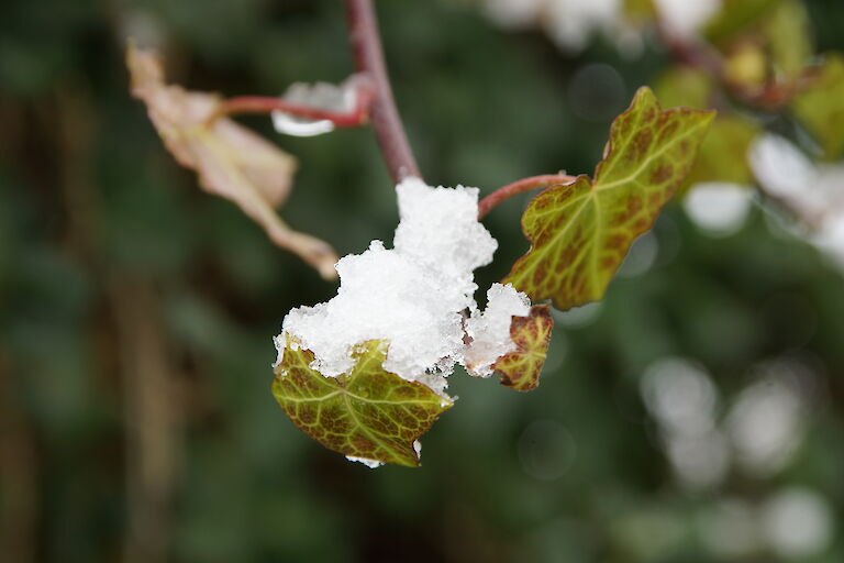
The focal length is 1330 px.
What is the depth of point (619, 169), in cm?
20.3
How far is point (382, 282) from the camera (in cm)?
18.7
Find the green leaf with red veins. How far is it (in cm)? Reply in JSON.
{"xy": [607, 205], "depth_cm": 20.4}
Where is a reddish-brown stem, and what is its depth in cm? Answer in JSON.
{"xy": [300, 109], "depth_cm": 22.6}
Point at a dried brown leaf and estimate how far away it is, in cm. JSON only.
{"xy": [225, 156], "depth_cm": 24.7}
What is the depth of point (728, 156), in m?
0.297
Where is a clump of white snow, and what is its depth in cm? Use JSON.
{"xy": [413, 295], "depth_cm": 18.7}
